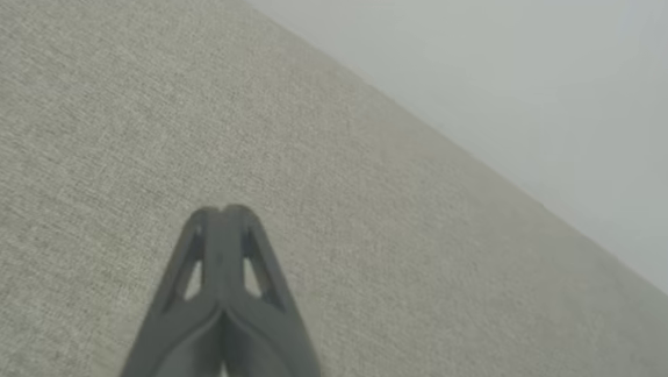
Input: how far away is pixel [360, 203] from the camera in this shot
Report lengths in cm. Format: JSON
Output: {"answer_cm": 33.0}
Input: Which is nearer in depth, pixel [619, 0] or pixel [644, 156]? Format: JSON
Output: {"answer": "pixel [619, 0]"}
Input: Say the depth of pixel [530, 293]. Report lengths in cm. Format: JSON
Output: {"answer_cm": 39.1}
